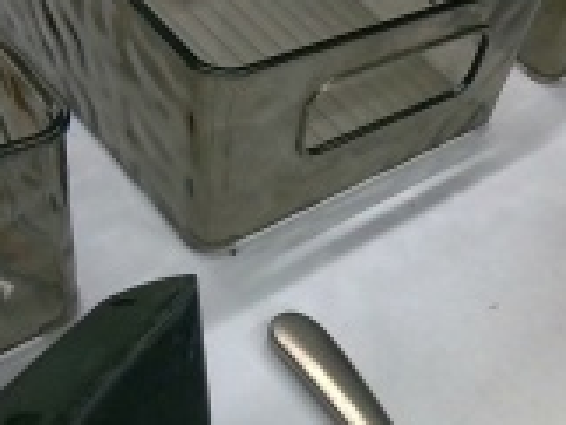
The z-distance from the camera to the point at 68,265 is 0.22 m.
Seen from the camera, the point at 107,381 lies at a depth of 0.08 m.
Of the point at 93,72 and the point at 36,251, the camera is farther from the point at 93,72.
When the point at 22,121 and the point at 86,402 are compared by camera distance, the farther is the point at 22,121.
The photo places the point at 40,47 at a depth of 0.30 m.
A string stretched from the point at 107,381 to the point at 40,47 would measure 0.25 m.
